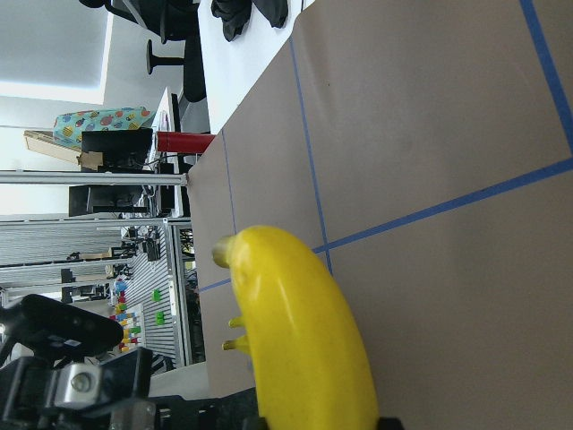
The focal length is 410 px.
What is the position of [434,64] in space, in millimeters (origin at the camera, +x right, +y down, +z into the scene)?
(171, -172, 478)

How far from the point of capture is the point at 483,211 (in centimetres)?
43.3

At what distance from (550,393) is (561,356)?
43 mm

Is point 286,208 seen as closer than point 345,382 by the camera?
No

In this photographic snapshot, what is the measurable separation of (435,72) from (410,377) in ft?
1.299

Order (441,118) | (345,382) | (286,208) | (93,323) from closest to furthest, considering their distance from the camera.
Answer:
(345,382), (93,323), (441,118), (286,208)

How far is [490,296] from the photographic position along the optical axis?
43.9cm

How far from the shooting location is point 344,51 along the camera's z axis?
63.7 centimetres

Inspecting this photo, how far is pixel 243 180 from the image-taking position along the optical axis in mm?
1026

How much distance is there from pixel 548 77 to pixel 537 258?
0.165 meters

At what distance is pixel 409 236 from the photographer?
534 mm

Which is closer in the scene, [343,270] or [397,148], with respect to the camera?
[397,148]

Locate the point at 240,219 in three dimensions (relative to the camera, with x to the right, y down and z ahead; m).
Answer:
(-0.120, 0.014, 1.072)

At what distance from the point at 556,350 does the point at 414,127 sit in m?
0.285

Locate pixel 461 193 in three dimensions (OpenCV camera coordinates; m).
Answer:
(0.193, -0.023, 0.457)

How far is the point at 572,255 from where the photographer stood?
0.363m

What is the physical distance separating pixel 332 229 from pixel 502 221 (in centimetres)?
31.9

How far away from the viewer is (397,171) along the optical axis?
0.553m

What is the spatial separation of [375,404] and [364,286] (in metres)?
0.512

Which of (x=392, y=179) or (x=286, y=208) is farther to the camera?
(x=286, y=208)

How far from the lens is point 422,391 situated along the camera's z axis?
544 mm

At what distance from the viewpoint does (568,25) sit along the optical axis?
1.124ft

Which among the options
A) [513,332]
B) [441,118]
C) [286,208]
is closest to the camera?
[513,332]
